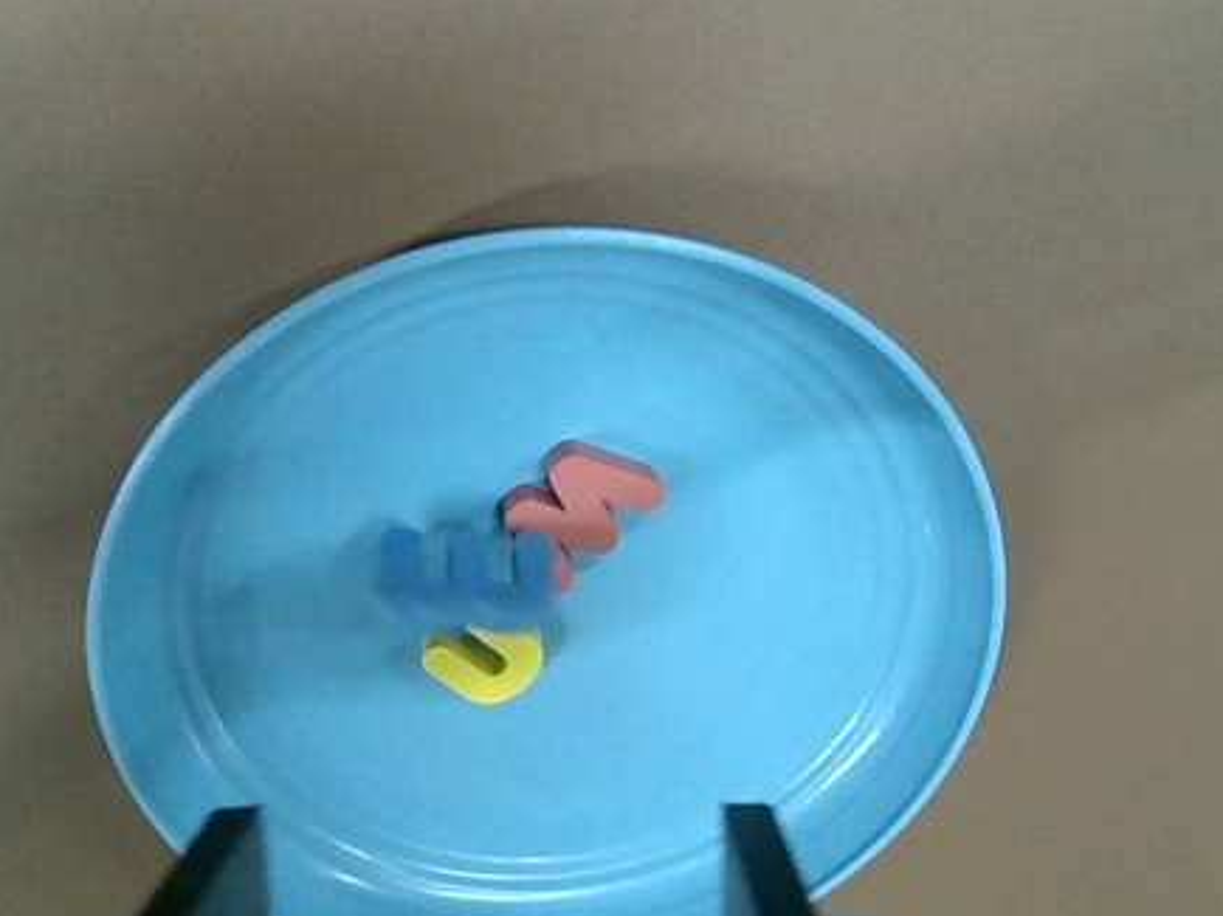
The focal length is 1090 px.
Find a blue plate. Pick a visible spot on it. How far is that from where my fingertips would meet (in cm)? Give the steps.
Where the fingertips would meet: at (494, 844), depth ~ 16.4 cm
Blue plate: at (843, 725), depth ~ 27.1 cm
Forward = object depth - fingertip depth = 27.1 - 16.4 = 10.7 cm
Right of the fingertips ~ 8.0 cm
Down from the fingertips ~ 1.0 cm
Distance = sqrt(forward**2 + right**2 + down**2) = sqrt(10.7**2 + 8.0**2 + 1.0**2) = 13.4 cm
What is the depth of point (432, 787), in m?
0.273
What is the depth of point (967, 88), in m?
0.214
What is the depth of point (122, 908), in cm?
28.9
